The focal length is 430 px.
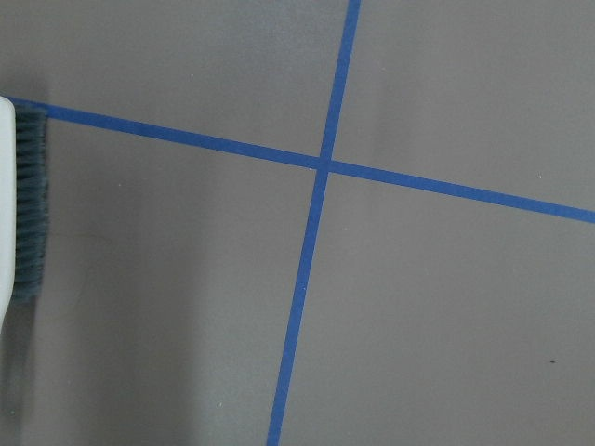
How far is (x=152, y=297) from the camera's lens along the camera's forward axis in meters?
0.342

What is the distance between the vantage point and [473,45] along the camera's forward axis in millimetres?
363

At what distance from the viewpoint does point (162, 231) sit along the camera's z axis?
0.341 m

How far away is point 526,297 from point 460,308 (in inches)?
2.39

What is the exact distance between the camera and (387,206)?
35.9cm

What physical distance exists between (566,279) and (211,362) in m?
0.314

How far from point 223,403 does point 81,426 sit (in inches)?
4.42

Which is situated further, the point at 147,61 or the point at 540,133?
the point at 540,133

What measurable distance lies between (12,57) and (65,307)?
0.196 metres

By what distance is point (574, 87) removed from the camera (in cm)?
37.4

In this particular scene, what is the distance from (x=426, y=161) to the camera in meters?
0.362

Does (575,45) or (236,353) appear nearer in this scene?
(236,353)

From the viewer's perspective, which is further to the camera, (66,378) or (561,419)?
(561,419)

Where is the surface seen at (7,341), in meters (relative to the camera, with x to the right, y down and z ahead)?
(-0.225, 0.093, 0.331)

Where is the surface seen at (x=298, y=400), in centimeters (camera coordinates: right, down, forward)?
(0.0, 14.8, 35.6)

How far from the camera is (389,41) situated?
35.6 cm

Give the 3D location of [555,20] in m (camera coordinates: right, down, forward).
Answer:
(0.222, -0.174, 0.370)

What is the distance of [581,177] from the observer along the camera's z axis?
1.235 ft

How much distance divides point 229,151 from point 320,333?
0.545 ft

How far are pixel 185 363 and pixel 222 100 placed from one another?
21.3 centimetres

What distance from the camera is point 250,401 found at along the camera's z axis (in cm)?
35.2
